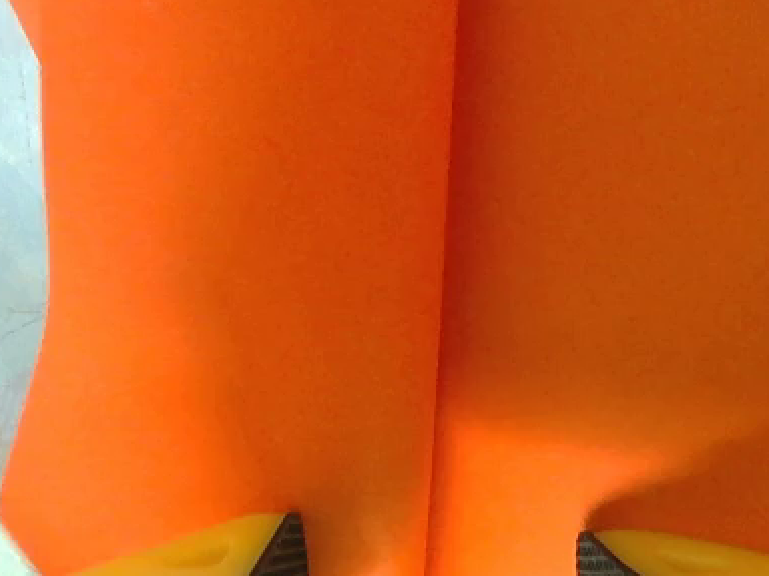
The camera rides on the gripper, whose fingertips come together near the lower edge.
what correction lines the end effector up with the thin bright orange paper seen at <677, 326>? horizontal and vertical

Right: 0.019 m, then up: 0.037 m

